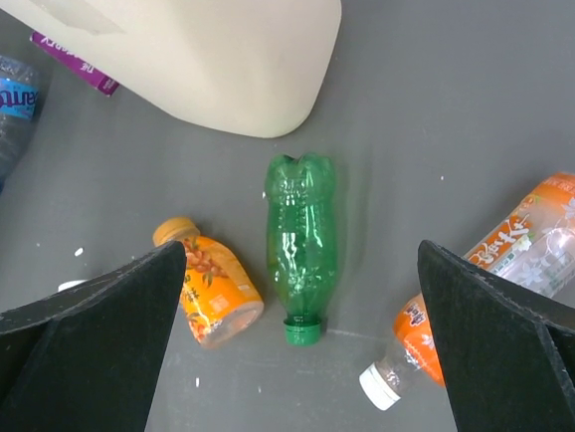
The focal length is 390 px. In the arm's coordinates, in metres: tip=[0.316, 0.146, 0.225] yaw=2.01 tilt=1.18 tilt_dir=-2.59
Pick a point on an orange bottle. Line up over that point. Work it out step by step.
Orange bottle: pixel (221, 302)
Spot straight below the gripper: (363, 285)
Gap right in the image: about -0.107 m
Gap up in the image: about -0.015 m
Image right, in the arm's axes = (cos(yaw), sin(yaw)) = (cos(2.01), sin(2.01)) = (-0.425, 0.905)
Image up, in the arm's axes = (-sin(yaw), cos(yaw)) = (-0.905, -0.425)
Move = gap right * image right + gap up * image up = -0.107 * (-0.425, 0.905) + (-0.015) * (-0.905, -0.425) = (0.059, -0.090) m
New position = tip + move = (0.316, 0.146) + (0.059, -0.090) = (0.375, 0.056) m
Length of the move = sqrt(0.059^2 + (-0.090)^2) = 0.108 m
Lined up already (within 0.02 m)? 0.108 >= 0.02, so no
